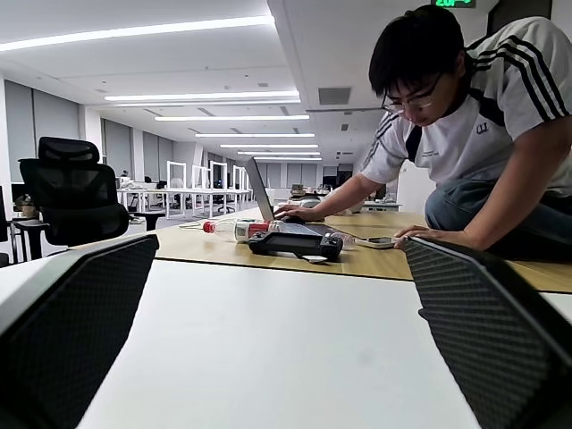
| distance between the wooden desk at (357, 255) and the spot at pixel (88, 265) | 52cm. |
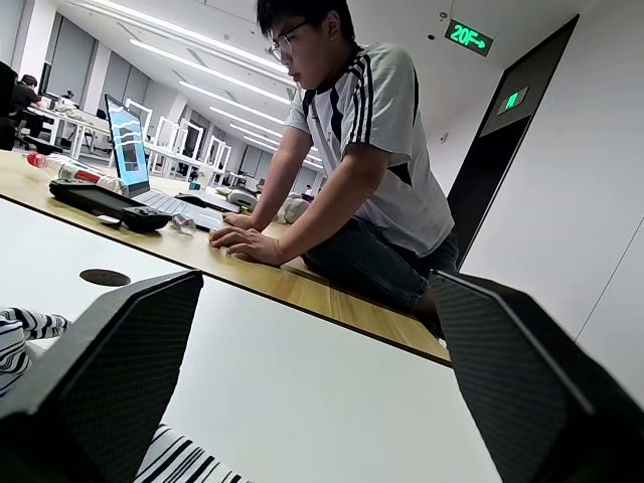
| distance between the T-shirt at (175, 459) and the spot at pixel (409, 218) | 82cm. |
